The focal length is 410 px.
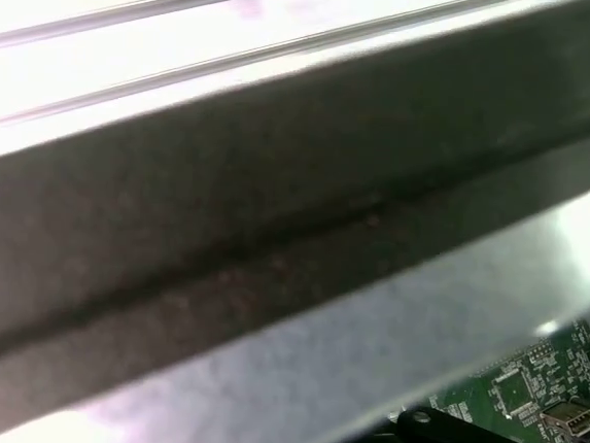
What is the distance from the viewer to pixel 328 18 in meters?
0.218

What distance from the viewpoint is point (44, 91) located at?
187 mm

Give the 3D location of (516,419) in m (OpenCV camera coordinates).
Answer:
(0.098, 0.088, 0.181)

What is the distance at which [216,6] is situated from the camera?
0.207 m

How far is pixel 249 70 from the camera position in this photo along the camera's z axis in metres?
0.205

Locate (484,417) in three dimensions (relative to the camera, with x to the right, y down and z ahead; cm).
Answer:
(8.3, 8.6, 17.9)

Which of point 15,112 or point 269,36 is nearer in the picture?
point 15,112

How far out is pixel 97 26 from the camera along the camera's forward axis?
0.195m

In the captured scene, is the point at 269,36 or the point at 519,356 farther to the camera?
the point at 269,36

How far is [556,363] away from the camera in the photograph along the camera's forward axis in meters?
0.190

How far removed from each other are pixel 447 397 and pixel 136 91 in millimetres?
199

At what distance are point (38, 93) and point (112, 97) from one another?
3.3 centimetres

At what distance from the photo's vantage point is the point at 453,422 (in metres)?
0.101

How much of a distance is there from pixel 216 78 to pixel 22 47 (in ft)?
0.298

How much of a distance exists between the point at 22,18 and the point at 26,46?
0.014 metres

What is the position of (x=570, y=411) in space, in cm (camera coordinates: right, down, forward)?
(12.1, 8.4, 17.9)

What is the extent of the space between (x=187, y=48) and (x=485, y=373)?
208 millimetres

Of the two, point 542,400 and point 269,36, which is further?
point 269,36

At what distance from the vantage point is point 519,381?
0.185 m

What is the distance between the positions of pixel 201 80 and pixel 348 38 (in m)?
0.082

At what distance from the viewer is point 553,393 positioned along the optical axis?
18.7cm
